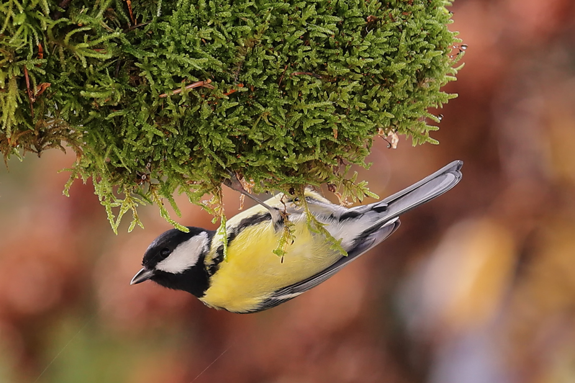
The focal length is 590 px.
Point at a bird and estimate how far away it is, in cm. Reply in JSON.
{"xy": [259, 239], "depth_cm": 22.3}
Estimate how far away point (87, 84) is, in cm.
16.8
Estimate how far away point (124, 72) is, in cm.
17.2
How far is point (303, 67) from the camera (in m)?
0.18
